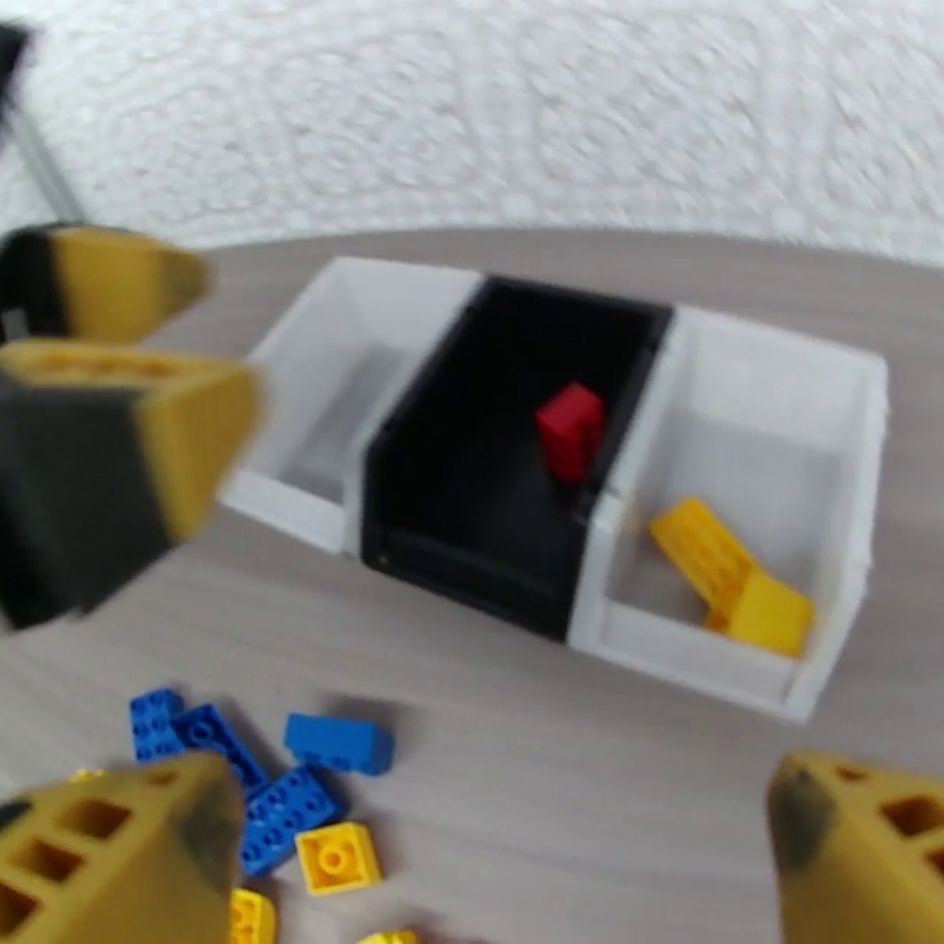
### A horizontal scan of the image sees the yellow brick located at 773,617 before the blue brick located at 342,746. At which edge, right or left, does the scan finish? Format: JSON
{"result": "left"}

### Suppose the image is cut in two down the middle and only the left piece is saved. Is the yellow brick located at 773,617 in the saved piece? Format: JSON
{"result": "no"}

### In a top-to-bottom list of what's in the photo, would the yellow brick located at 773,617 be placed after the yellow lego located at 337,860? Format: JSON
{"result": "no"}

